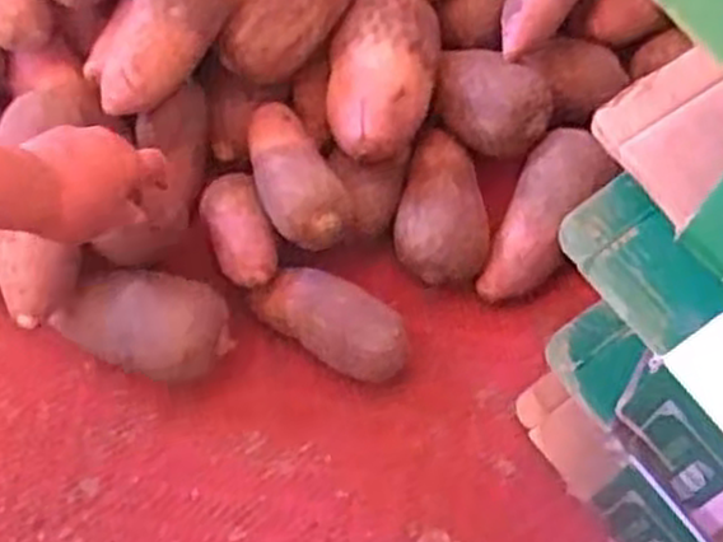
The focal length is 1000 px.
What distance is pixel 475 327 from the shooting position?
2.607ft

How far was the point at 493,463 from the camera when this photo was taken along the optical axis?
2.454 feet

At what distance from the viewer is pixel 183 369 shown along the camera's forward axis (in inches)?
28.39

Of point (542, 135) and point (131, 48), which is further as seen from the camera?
point (542, 135)

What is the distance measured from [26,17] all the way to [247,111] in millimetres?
180

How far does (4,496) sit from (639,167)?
19.82 inches

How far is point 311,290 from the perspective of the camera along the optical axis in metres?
0.744

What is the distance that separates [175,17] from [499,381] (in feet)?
1.192

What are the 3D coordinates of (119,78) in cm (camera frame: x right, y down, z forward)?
(-17.3, -13.7, 70.9)

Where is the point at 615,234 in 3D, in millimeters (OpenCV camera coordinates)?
(133, -19, 527)

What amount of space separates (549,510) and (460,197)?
0.241 m

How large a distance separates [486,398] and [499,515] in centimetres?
9.0

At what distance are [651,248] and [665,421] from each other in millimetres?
90

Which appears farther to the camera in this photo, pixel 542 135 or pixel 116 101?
pixel 542 135

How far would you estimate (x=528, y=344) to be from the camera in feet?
2.577

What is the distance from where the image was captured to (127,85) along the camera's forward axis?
71.3 centimetres

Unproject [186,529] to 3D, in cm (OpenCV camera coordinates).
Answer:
(-12.7, 18.8, 72.3)

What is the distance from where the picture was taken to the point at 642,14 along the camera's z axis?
800 mm

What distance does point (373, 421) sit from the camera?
0.757m

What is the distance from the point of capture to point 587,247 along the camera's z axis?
0.527m
